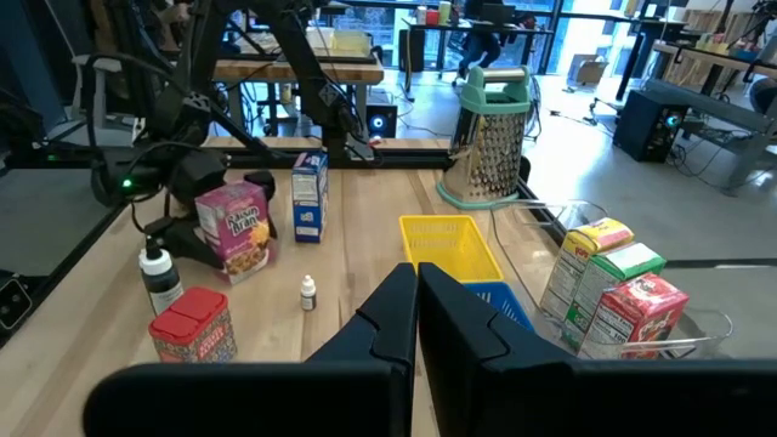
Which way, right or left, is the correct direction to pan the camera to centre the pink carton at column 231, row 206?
Left

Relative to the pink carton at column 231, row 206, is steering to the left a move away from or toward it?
Toward

